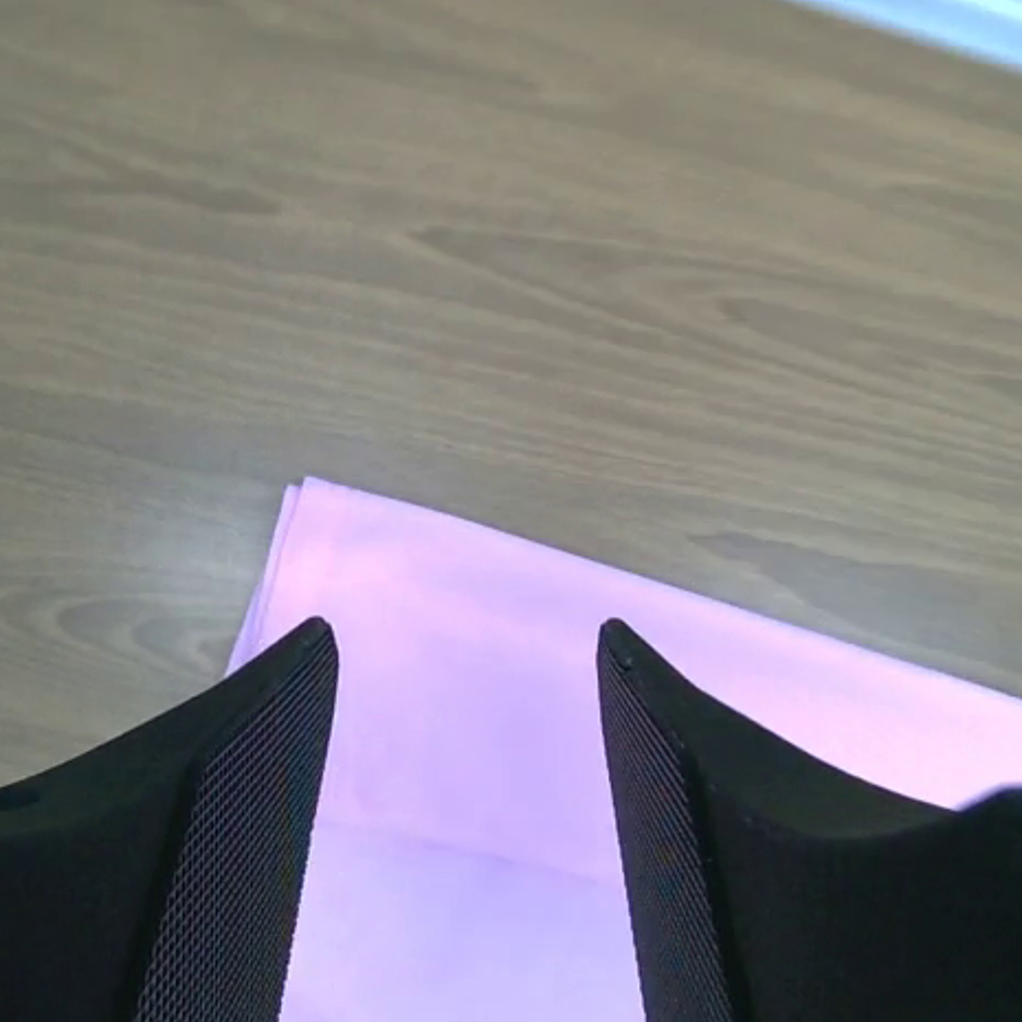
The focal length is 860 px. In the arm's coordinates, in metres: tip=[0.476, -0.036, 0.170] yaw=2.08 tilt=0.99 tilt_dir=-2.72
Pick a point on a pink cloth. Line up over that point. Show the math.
Pink cloth: pixel (460, 763)
Spot straight below the gripper: (427, 631)
Gap right in the picture ≈ 0.011 m
Gap up in the picture ≈ -0.048 m
Picture right, in the arm's axes = (cos(yaw), sin(yaw)) = (cos(2.08), sin(2.08)) = (-0.487, 0.873)
Picture up, in the arm's axes = (-sin(yaw), cos(yaw)) = (-0.873, -0.487)
Move = gap right * picture right + gap up * picture up = 0.011 * (-0.487, 0.873) + (-0.048) * (-0.873, -0.487) = (0.037, 0.033) m
Goal = tip + move = (0.476, -0.036) + (0.037, 0.033) = (0.513, -0.003) m
Distance to move = sqrt(0.037^2 + 0.033^2) = 0.050 m
Lined up to begin with (within 0.02 m)? 0.050 >= 0.02, so no
